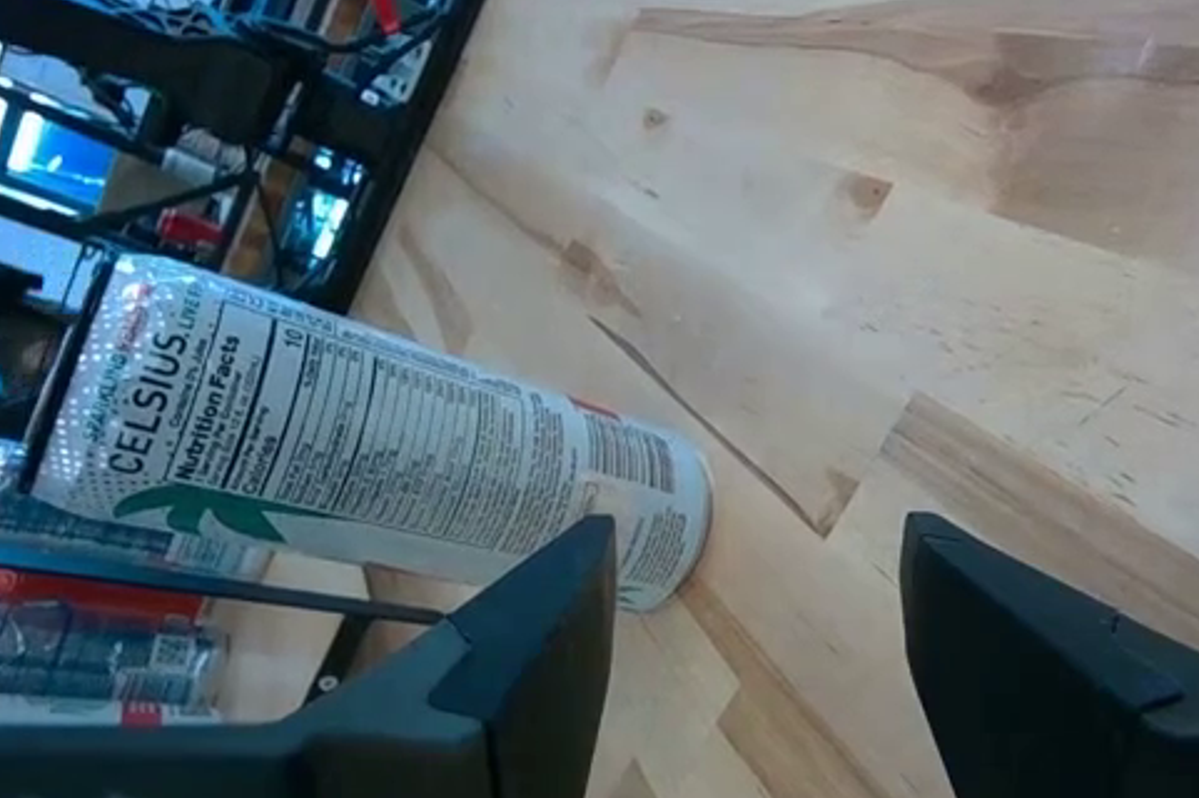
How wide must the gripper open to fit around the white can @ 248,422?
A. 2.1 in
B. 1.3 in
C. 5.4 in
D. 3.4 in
A. 2.1 in
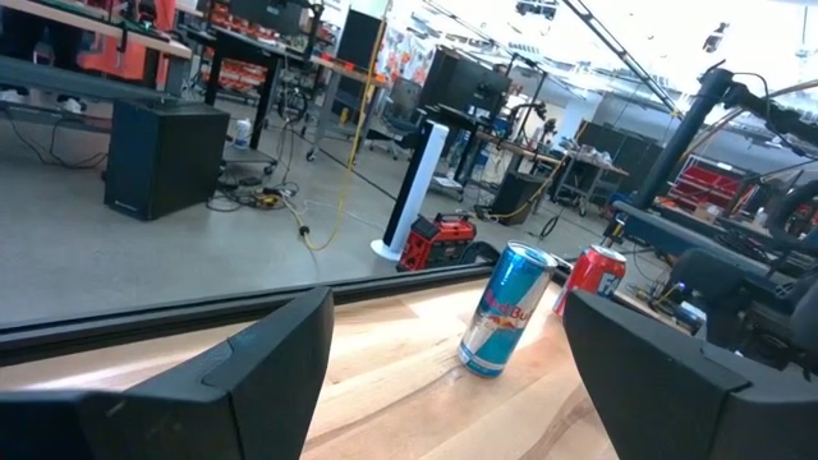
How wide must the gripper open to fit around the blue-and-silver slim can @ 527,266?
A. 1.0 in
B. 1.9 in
B. 1.9 in
